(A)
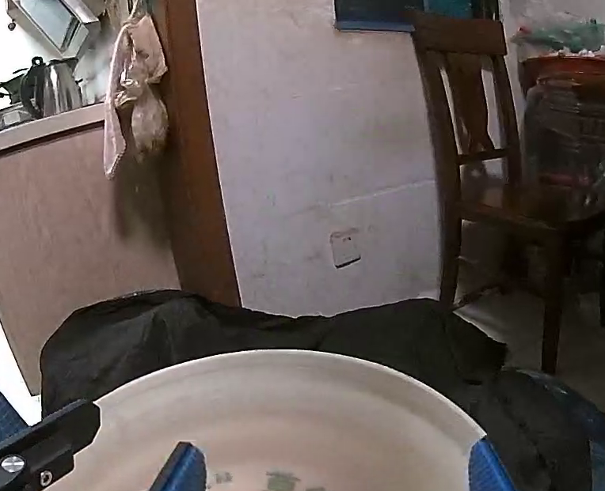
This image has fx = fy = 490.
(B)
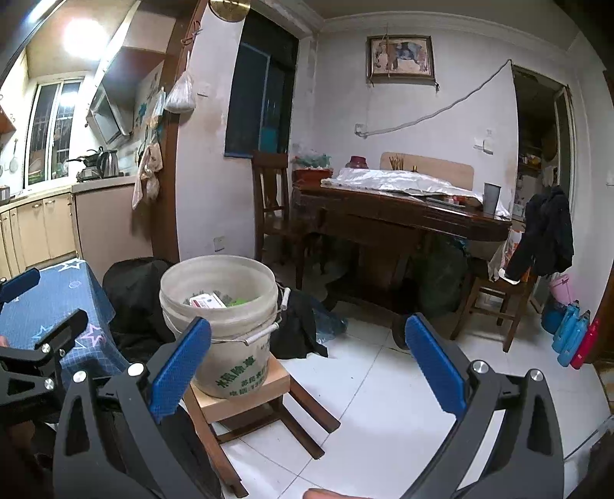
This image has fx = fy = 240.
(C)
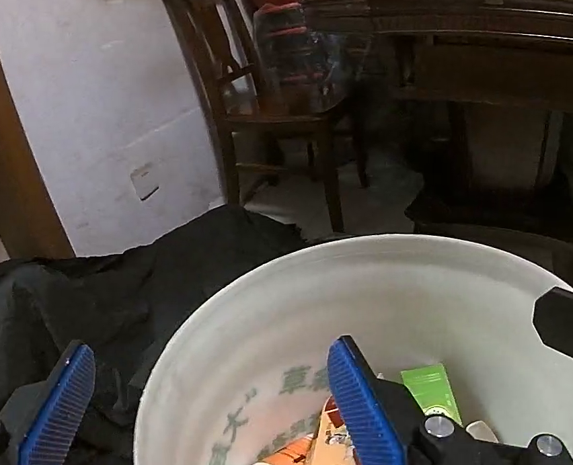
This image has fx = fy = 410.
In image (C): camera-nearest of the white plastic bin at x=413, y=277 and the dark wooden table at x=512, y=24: white plastic bin
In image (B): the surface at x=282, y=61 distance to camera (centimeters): 161.3
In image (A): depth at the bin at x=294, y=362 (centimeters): 27.9
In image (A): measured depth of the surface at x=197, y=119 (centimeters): 100.1
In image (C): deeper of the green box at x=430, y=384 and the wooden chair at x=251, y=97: wooden chair
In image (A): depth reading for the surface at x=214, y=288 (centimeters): 114.2
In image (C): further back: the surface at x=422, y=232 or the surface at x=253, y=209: surface at x=253, y=209
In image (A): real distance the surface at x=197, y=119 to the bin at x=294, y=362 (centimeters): 82.8
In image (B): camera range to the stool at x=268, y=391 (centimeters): 51.0
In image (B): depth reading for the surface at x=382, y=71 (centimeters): 148.4
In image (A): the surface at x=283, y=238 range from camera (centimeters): 117.4
